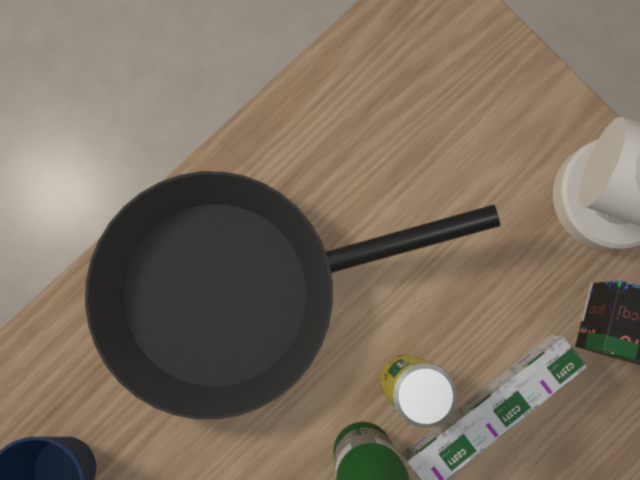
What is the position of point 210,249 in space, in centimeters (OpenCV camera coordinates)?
(-11.3, 1.0, 73.7)

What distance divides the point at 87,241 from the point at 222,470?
82.6cm

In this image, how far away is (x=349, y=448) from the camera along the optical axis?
61.6 centimetres

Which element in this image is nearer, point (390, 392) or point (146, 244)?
point (390, 392)

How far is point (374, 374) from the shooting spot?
72.9 centimetres

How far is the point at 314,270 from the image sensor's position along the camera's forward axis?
715mm

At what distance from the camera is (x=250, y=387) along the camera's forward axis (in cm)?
71.1

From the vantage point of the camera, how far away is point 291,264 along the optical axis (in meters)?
0.736

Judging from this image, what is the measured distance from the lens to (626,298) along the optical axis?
664mm

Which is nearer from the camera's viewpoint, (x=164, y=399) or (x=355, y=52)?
(x=164, y=399)

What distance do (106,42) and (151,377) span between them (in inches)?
38.05

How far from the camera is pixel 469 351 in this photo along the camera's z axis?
0.732 metres

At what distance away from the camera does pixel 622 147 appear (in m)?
0.607

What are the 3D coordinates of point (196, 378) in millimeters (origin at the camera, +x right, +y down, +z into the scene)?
(-125, 140, 724)

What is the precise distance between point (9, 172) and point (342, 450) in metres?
1.078

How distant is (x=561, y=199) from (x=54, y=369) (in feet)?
1.774
